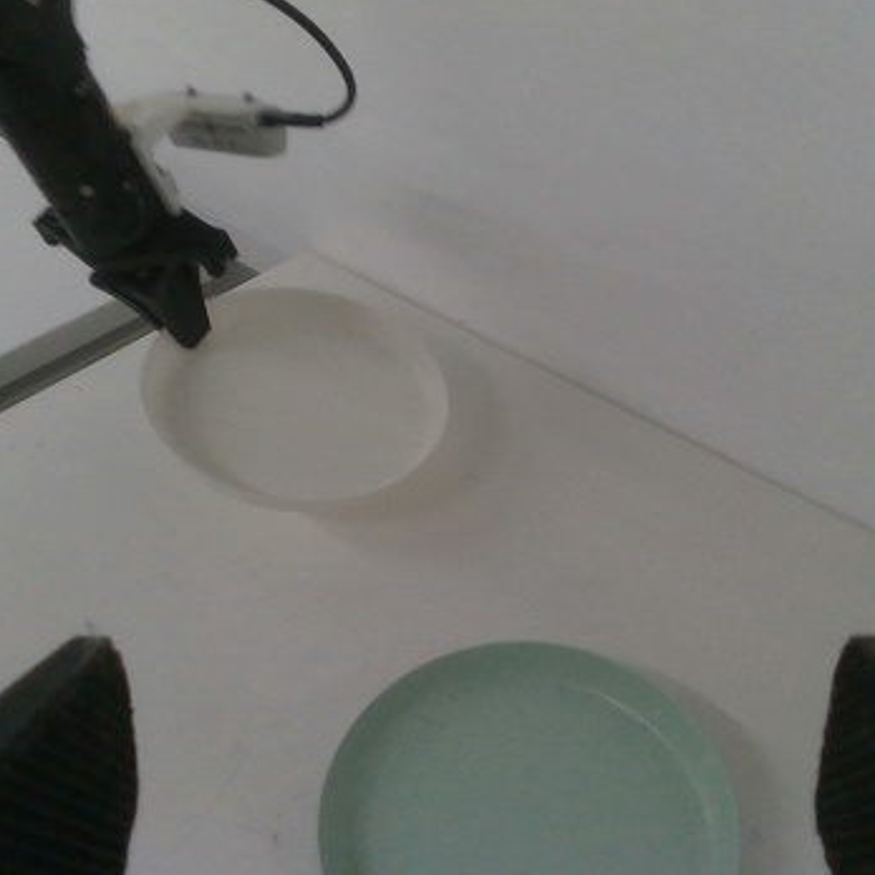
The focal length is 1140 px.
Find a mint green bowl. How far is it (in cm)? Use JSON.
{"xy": [523, 762], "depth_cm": 54.7}
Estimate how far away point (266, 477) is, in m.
0.70
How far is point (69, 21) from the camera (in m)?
0.52
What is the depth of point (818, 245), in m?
0.58
